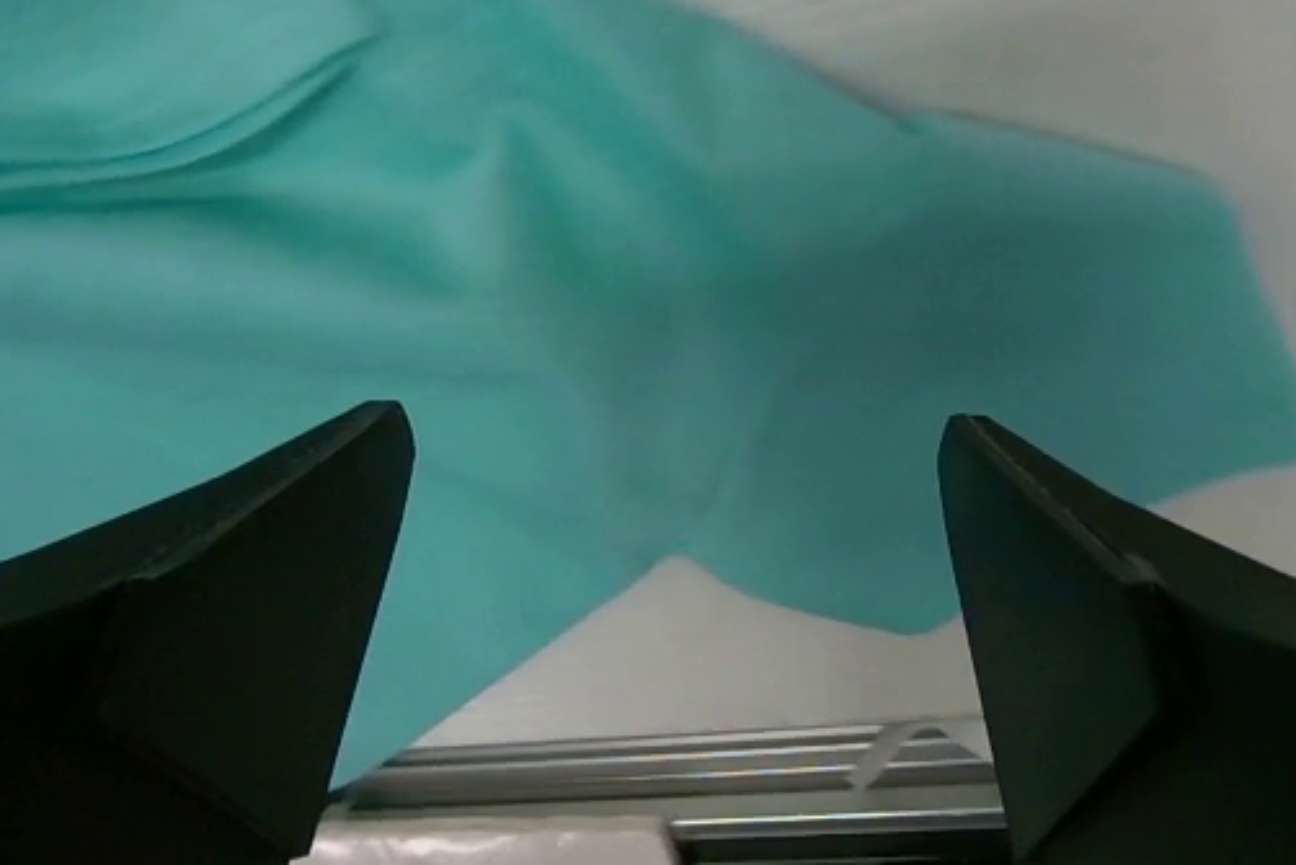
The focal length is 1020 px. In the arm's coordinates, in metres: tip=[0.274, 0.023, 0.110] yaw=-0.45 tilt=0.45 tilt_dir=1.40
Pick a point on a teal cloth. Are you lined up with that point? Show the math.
Teal cloth: at (274, 138)
Where the gripper would land: (746, 208)
Error right in the image: about -0.117 m
Error up in the image: about 0.012 m
Image right, in the arm's axes = (cos(yaw), sin(yaw)) = (cos(-0.45), sin(-0.45)) = (0.900, -0.435)
Image up, in the arm's axes = (-sin(yaw), cos(yaw)) = (0.435, 0.900)
Move = error right * image right + error up * image up = -0.117 * (0.900, -0.435) + 0.012 * (0.435, 0.900) = (-0.100, 0.062) m
Target = tip + move = (0.274, 0.023) + (-0.100, 0.062) = (0.174, 0.085) m
Length of the move = sqrt((-0.100)^2 + 0.062^2) = 0.118 m
Lined up (within 0.02 m)? 0.118 >= 0.02, so no
